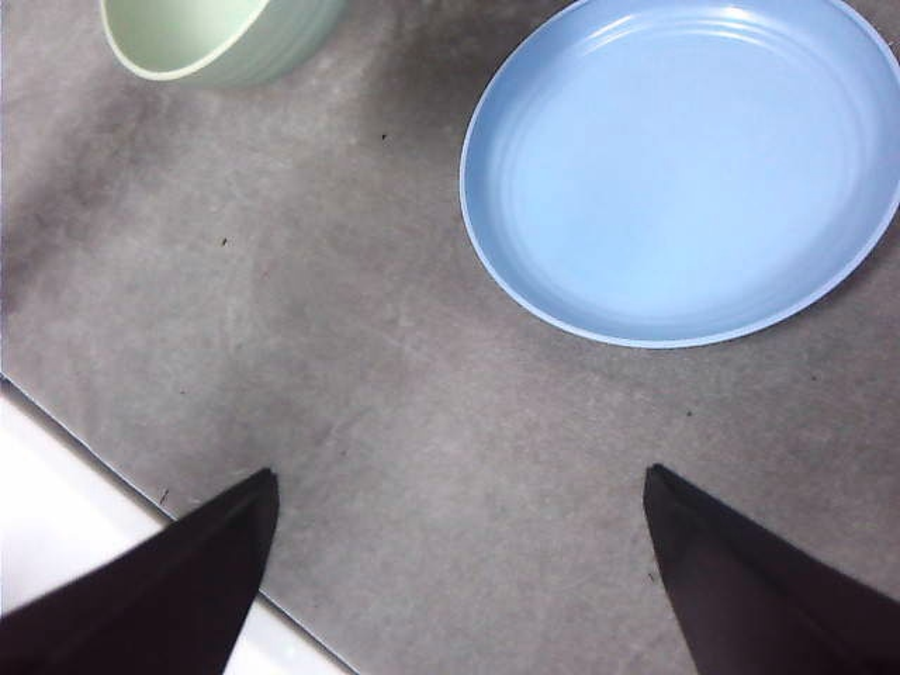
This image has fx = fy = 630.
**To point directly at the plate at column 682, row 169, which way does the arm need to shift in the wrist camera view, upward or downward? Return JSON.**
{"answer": "up"}

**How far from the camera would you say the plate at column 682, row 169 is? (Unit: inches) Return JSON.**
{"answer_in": 12.3}

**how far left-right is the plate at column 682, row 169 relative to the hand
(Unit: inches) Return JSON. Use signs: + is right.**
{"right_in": 4.2}

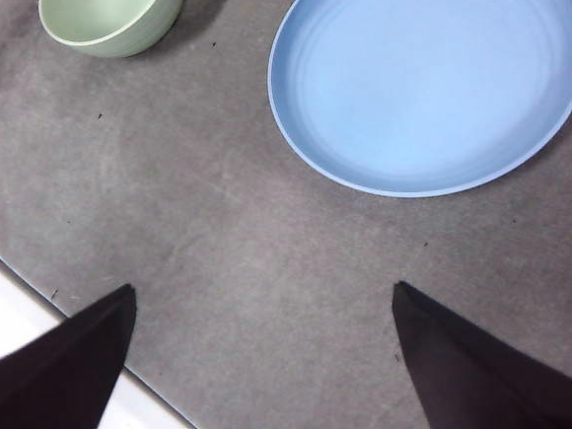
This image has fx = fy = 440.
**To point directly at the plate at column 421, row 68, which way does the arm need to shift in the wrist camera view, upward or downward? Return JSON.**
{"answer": "up"}

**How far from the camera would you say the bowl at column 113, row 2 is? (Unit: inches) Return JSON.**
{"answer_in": 17.4}

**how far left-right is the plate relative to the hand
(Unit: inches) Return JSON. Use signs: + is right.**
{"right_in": 4.3}

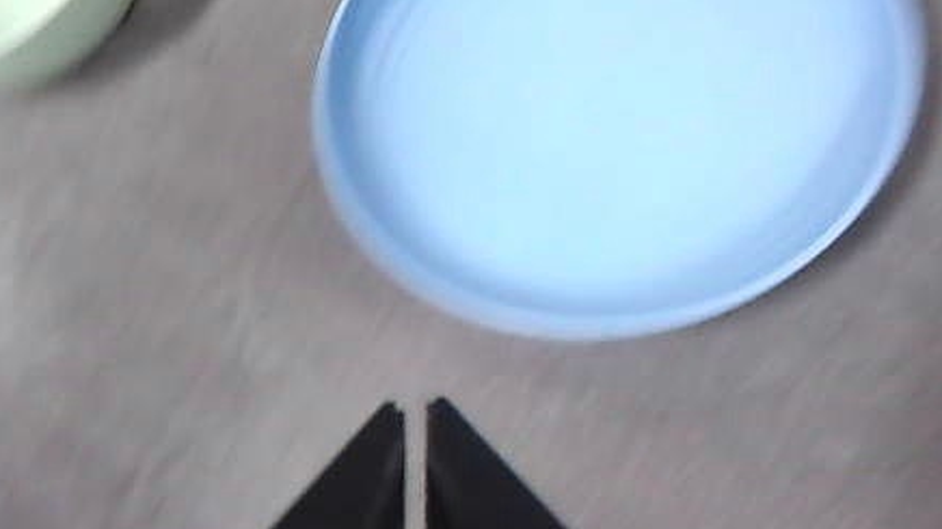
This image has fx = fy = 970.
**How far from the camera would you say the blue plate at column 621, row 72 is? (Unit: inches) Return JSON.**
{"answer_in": 13.8}

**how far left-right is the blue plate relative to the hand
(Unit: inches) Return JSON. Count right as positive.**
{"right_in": 3.0}

